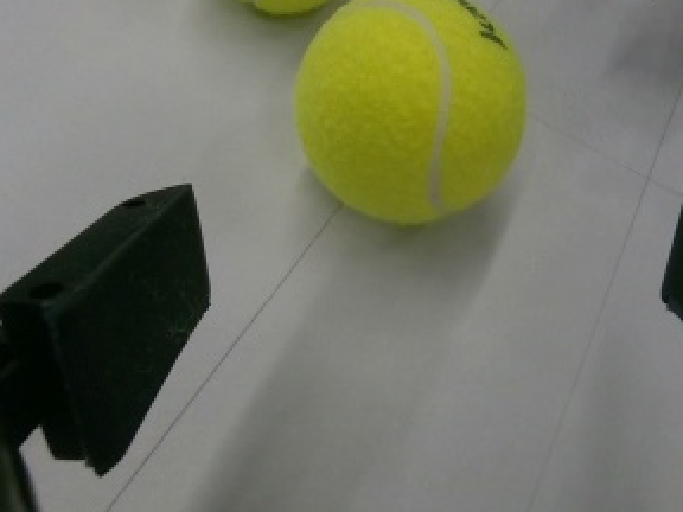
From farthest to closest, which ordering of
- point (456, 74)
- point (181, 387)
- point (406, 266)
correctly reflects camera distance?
point (406, 266) → point (181, 387) → point (456, 74)

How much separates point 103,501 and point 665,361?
164mm

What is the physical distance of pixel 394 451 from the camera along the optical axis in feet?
0.450

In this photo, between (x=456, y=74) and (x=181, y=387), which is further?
(x=181, y=387)

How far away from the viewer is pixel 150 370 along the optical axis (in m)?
0.081

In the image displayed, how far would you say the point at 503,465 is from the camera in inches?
5.39

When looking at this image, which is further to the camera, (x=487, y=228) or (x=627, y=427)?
(x=487, y=228)

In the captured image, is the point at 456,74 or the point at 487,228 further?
the point at 487,228

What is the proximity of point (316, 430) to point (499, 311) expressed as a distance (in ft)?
0.218

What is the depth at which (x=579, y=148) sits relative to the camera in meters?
0.195

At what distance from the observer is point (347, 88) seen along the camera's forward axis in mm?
124

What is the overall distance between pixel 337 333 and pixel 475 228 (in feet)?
0.198

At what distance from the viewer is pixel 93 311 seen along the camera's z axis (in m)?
0.068

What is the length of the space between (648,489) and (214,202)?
6.10 inches

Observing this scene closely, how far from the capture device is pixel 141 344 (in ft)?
0.258

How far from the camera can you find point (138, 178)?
17.1cm

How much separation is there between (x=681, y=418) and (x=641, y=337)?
2.7 centimetres

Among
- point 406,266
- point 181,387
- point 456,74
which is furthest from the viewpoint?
point 406,266

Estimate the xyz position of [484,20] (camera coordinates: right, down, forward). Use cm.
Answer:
(3.7, -6.1, 12.9)

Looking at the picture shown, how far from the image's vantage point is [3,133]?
17.6 cm

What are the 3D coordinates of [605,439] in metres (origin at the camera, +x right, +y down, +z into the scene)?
(0.077, 0.054, 0.142)

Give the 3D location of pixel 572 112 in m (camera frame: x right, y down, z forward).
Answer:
(0.096, -0.060, 0.204)

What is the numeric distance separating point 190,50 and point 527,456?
181 millimetres
